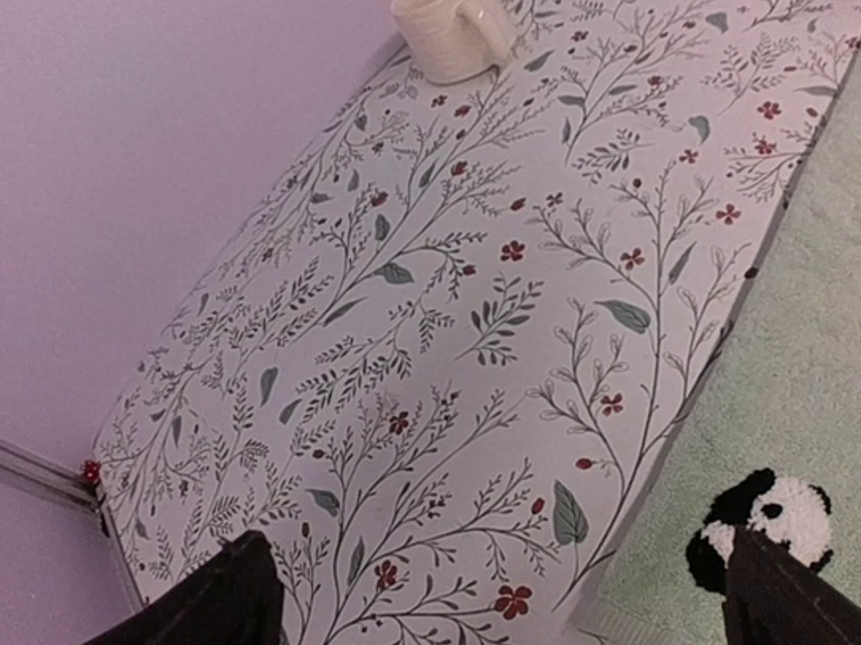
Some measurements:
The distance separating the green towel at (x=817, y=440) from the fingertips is 18 cm.
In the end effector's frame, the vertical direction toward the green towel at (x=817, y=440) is down.
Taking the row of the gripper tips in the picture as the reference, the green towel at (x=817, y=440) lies above it.
